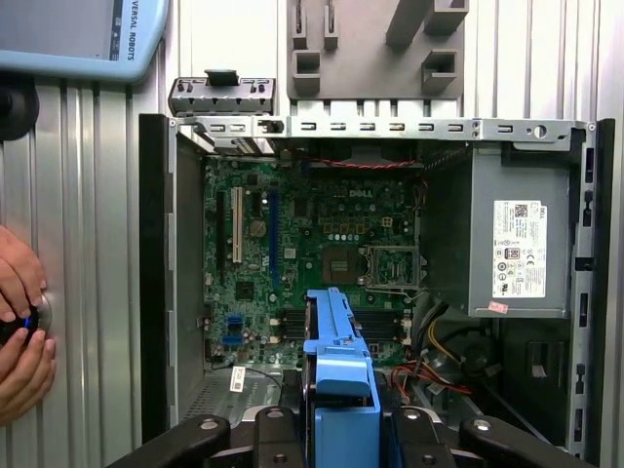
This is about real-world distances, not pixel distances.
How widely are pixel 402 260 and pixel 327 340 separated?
0.992ft

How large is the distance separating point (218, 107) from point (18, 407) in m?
0.423

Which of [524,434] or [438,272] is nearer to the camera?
[524,434]

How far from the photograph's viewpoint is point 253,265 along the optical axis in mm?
443

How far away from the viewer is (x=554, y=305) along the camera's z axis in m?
0.306

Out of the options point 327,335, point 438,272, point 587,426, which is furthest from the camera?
point 438,272

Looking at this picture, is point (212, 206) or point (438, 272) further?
point (212, 206)

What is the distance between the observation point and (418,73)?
45.0 cm

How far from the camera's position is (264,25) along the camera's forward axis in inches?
17.97

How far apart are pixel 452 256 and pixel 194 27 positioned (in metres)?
0.394

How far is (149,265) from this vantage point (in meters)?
0.292

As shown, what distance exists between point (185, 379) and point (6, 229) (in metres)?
0.282

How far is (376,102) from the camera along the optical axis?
0.458 metres

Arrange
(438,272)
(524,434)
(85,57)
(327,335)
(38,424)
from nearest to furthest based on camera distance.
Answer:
(524,434)
(327,335)
(438,272)
(85,57)
(38,424)

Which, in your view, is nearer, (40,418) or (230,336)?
(230,336)

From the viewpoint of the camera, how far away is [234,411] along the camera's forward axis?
371mm

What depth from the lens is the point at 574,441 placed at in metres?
0.302

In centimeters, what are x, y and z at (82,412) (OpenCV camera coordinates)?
(-28.8, 21.8, 47.8)

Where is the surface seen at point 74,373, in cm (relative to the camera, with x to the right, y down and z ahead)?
(-29.6, 16.8, 47.6)

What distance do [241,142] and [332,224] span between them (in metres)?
0.139

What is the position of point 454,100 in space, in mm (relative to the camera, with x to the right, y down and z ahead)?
(170, -165, 457)

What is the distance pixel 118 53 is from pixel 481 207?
16.20 inches

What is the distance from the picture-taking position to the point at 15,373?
0.429 meters
